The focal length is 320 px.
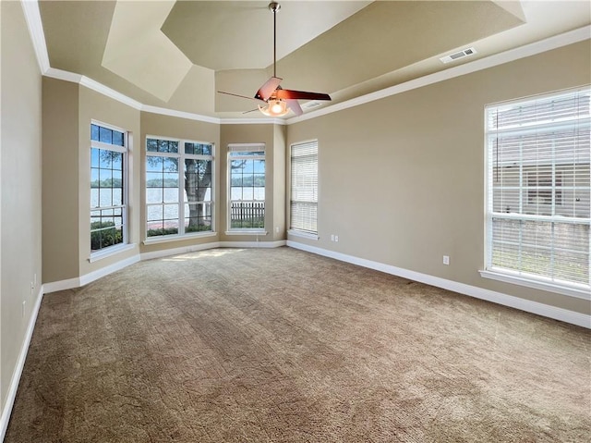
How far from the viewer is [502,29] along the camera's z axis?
134 inches

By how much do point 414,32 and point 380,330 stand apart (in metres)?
3.48

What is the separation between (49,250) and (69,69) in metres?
2.49

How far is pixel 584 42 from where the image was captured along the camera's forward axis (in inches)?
131

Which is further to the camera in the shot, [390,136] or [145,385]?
[390,136]

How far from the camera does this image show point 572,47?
342 centimetres

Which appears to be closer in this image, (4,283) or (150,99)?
(4,283)

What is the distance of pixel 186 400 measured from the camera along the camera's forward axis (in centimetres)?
220

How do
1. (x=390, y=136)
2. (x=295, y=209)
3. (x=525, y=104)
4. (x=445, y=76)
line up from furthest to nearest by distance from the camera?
(x=295, y=209) > (x=390, y=136) > (x=445, y=76) > (x=525, y=104)

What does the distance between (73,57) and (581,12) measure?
557 cm

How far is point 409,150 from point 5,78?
15.8 ft

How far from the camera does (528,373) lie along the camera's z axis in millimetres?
2549

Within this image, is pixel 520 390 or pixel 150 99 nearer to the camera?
pixel 520 390

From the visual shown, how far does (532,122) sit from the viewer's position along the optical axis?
3.81 m

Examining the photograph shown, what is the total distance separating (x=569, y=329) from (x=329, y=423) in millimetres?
2949

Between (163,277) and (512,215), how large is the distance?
5.06 meters

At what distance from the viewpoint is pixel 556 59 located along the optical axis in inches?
139

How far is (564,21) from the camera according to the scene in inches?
126

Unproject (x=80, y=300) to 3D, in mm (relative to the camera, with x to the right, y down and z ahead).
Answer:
(-2805, 1025, 4215)

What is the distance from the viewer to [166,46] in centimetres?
480

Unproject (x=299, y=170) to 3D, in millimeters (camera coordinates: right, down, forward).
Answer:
(99, -1213, 7707)

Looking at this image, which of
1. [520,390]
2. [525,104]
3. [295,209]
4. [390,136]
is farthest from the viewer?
[295,209]

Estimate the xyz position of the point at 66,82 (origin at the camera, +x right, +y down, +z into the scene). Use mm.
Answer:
(-3221, -1952, 4547)
